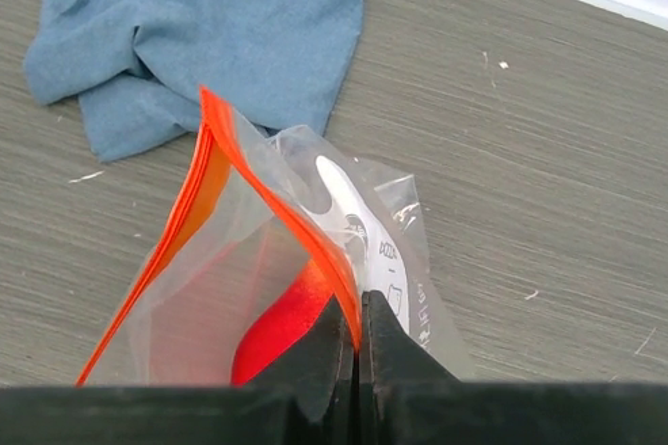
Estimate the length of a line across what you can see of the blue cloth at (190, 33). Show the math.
Actual span ~ 25.1 cm
Edges: (38, 33), (359, 33)
Apparent span = 359 - 38 = 321 px
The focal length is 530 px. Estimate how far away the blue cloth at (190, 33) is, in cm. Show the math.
Depth = focal length * actual span / apparent span = 530 * 25.1 / 321 = 41.4 cm
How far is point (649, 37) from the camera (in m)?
0.51
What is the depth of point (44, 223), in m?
0.37
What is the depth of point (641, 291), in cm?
41.2
